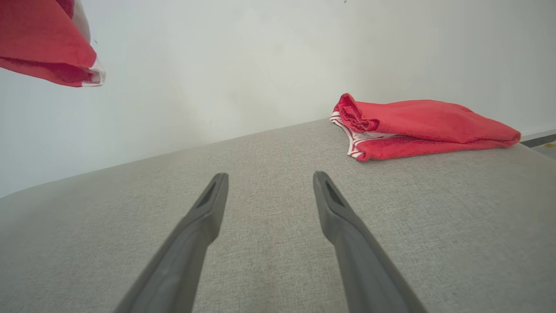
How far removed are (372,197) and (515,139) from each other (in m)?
0.211

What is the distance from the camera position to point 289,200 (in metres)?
0.236

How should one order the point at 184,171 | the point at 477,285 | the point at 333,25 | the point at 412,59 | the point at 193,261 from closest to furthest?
the point at 193,261, the point at 477,285, the point at 184,171, the point at 333,25, the point at 412,59

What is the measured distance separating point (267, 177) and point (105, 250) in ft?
0.654

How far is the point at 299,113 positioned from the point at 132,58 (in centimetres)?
42.3

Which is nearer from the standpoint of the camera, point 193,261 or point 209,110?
point 193,261

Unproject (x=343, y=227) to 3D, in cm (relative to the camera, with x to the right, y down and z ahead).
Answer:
(2.4, 2.1, 7.8)

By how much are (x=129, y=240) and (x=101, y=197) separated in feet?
0.476

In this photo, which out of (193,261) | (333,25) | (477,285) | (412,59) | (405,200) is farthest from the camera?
(412,59)

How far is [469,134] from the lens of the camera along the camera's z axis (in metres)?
0.258

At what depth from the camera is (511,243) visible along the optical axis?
15.8cm

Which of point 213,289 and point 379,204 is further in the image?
point 379,204

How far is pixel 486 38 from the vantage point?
507mm

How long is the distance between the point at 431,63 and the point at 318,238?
59.6 centimetres

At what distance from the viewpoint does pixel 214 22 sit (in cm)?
46.0

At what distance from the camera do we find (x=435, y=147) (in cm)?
25.8

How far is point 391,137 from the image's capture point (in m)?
0.274

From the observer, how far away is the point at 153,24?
45.3 centimetres

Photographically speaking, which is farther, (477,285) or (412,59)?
(412,59)

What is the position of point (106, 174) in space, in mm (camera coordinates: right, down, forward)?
(-330, 4, 396)

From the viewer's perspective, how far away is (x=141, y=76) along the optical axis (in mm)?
503

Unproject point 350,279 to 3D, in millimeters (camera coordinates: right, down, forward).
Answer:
(23, 34, 67)

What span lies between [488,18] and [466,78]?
0.471ft
